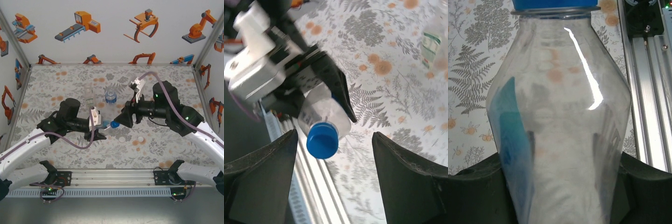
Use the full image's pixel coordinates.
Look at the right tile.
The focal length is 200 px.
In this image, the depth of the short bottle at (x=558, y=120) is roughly 6.4 centimeters.
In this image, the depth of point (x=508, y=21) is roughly 42.5 centimeters.
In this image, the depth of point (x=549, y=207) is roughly 7.6 centimeters.
